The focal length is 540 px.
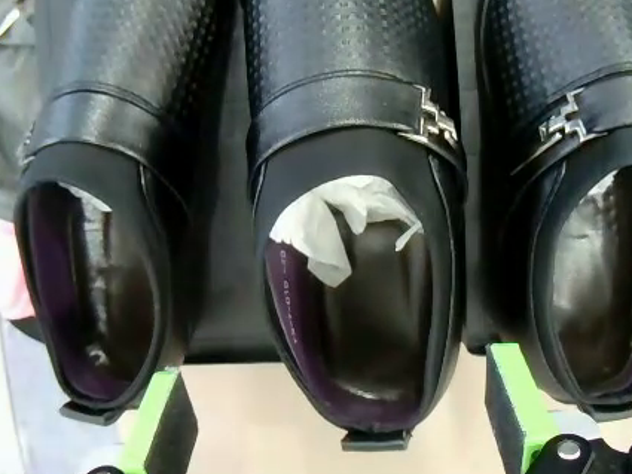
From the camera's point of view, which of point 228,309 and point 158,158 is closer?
point 158,158

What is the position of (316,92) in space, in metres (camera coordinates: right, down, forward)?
(0.000, -0.049, 0.179)

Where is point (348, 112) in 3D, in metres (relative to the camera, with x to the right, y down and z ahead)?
(0.011, -0.041, 0.174)

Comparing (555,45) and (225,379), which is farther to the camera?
(225,379)

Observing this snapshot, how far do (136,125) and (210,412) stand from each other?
9.63 inches

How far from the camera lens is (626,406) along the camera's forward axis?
18.8 cm

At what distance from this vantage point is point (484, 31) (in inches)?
9.29

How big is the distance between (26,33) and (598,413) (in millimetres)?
573

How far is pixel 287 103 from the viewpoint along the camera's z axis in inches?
7.15

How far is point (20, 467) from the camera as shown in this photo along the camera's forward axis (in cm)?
144.3

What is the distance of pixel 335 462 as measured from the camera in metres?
0.363

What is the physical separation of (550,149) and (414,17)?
7.3 cm

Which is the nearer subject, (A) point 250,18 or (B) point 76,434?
(A) point 250,18

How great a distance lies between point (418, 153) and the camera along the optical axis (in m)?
0.177

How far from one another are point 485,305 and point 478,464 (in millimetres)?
149

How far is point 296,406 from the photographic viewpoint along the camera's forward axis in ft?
1.195

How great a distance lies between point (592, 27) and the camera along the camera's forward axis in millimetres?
184
